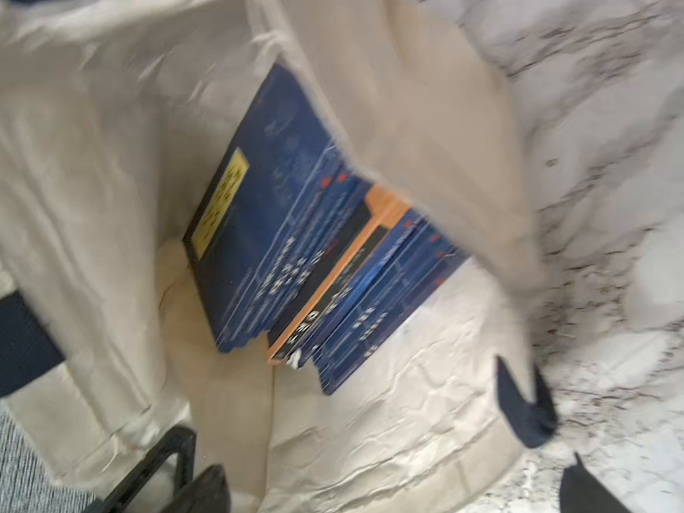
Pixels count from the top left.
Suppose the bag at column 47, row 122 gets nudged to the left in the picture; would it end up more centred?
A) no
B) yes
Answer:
A) no
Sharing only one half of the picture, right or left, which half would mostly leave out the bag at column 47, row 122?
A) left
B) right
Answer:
B) right
